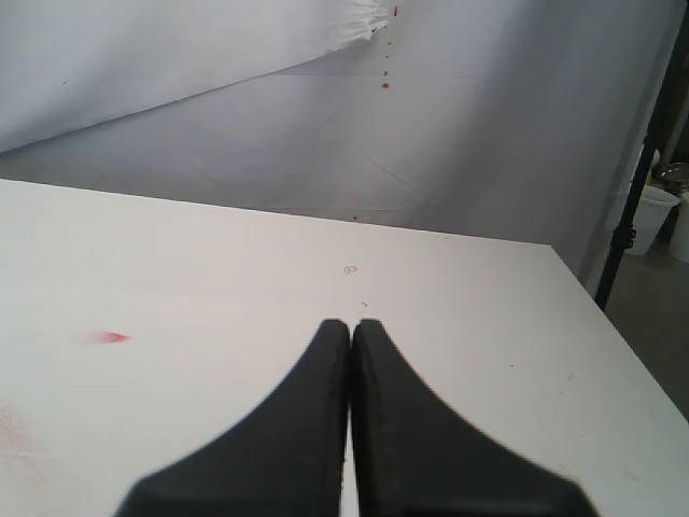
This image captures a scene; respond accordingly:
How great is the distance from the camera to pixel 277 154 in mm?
968

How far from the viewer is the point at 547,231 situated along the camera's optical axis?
105.9 cm

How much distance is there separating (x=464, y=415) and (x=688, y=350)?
184.4cm

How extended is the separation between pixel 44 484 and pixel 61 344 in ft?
0.44

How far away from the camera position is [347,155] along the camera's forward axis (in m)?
0.97

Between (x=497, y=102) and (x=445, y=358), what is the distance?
607 mm

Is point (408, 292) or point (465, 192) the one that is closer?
point (408, 292)

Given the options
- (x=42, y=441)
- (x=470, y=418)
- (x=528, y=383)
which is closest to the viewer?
(x=42, y=441)

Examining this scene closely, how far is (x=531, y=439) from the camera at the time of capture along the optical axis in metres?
0.40

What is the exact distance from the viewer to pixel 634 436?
419mm

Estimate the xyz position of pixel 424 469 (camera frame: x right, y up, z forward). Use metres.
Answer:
(0.009, -0.026, 0.060)

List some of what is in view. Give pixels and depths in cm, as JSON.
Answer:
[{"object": "dark stand", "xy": [635, 183], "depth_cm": 96.0}, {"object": "white bucket", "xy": [652, 213], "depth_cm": 250.1}]

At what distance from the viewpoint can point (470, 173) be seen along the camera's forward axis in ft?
3.27

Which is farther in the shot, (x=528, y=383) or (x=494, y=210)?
(x=494, y=210)

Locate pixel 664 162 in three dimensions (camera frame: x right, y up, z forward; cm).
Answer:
(184.9, 43.3, 308.7)

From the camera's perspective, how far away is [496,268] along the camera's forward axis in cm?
65.2

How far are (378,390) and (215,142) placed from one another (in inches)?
36.34

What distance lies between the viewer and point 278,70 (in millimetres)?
903
